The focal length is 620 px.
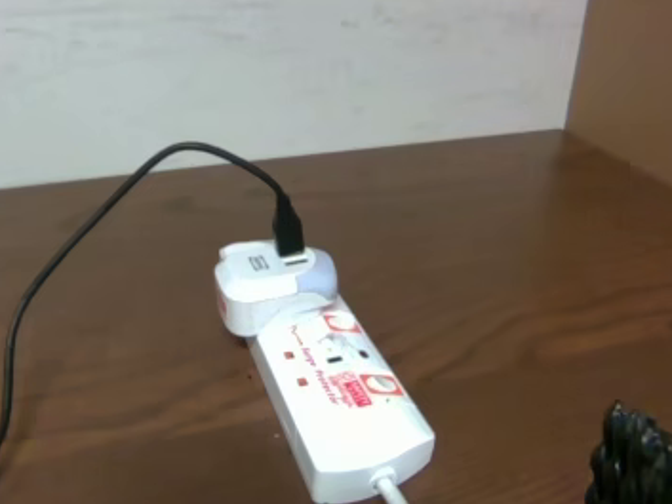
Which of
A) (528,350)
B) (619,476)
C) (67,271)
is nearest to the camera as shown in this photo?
(619,476)

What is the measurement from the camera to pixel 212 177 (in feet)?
1.969

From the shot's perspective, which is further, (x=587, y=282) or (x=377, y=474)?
(x=587, y=282)

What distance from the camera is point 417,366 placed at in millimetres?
376

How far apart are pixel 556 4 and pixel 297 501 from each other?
0.603 metres

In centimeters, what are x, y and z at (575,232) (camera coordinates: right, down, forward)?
(19.7, -1.6, 53.4)

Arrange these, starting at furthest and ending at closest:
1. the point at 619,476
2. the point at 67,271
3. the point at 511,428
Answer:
the point at 67,271, the point at 511,428, the point at 619,476

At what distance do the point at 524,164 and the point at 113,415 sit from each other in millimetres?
491

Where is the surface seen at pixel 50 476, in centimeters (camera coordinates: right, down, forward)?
(-14.0, 11.0, 28.8)

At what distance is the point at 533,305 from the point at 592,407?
99 mm

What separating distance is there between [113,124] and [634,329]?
0.465 metres

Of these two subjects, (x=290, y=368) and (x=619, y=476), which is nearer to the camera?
(x=619, y=476)

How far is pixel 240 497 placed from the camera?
0.285m

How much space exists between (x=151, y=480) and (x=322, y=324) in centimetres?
12.8

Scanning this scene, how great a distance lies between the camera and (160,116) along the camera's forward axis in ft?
1.913

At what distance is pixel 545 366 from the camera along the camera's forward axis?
38.4cm

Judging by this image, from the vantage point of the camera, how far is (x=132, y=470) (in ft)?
0.963

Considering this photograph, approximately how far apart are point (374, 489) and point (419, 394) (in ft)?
0.266

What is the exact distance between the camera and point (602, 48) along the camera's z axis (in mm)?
687

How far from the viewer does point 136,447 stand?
12.07 inches

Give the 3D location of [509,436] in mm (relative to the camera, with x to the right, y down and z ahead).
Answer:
(90, 97, 332)

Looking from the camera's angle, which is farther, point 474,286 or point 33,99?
point 33,99

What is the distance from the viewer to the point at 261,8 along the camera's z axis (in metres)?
0.571
